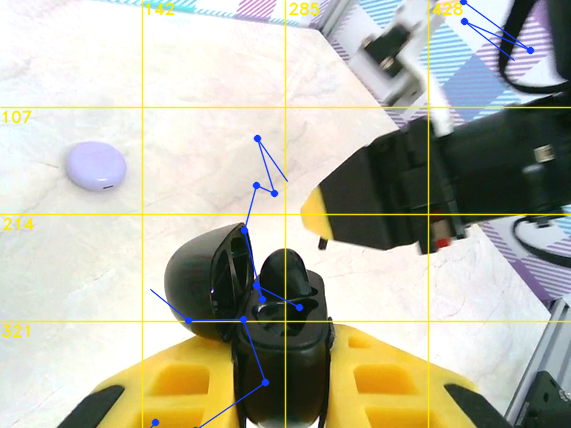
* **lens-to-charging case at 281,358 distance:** 6.5 centimetres
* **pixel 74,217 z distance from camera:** 29.6 centimetres
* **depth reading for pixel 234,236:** 8.8 centimetres
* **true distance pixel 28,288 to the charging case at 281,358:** 26.5 centimetres
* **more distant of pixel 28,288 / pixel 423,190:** Pixel 28,288
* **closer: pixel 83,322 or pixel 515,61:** Pixel 83,322
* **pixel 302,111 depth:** 55.6 centimetres
